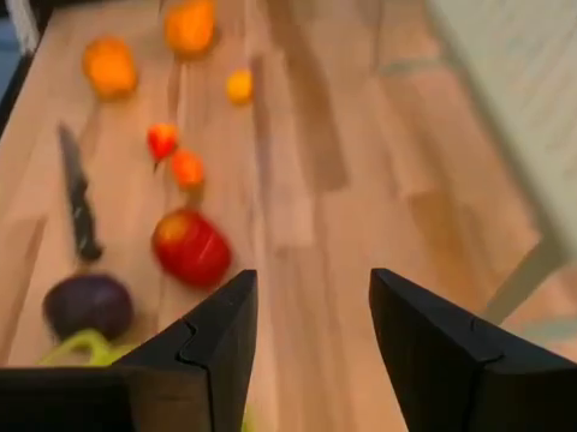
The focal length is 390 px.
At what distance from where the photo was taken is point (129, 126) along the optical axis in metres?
0.452

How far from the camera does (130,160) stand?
42.2 cm

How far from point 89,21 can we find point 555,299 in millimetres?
701

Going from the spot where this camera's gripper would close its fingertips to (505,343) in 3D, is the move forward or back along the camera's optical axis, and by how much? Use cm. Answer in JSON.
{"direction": "back", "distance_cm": 4.5}

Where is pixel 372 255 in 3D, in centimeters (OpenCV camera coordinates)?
(7.0, 3.3, 32.6)

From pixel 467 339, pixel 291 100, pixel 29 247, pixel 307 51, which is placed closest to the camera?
pixel 467 339

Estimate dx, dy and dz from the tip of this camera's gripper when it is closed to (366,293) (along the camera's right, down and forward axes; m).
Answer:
(0.052, 0.043, 0.200)

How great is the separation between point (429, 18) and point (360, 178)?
5.98 inches

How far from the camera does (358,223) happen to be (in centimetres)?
34.3

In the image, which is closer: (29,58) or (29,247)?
(29,247)

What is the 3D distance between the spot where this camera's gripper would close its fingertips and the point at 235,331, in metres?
0.040

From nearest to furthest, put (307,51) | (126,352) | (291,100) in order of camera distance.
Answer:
(126,352) → (291,100) → (307,51)

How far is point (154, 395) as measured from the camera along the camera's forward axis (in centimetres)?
4.0

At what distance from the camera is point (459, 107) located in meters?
0.401

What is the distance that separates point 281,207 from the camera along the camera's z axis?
364 millimetres

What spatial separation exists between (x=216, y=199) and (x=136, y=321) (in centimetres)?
13.1

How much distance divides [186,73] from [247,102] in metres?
0.107

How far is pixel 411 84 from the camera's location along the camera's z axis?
0.429 metres

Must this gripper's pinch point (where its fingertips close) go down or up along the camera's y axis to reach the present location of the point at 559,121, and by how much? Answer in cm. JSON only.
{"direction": "up", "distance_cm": 6.3}

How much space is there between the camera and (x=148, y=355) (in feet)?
0.196

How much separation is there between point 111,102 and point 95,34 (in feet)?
0.572

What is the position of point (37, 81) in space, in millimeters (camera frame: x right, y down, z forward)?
(-347, -187, 528)

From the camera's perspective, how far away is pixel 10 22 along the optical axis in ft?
2.063

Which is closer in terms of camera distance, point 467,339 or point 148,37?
point 467,339

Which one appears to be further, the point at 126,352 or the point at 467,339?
the point at 126,352

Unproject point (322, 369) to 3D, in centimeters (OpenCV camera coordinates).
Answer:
(2.5, 11.2, 28.2)

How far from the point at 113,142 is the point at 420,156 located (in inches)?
13.19
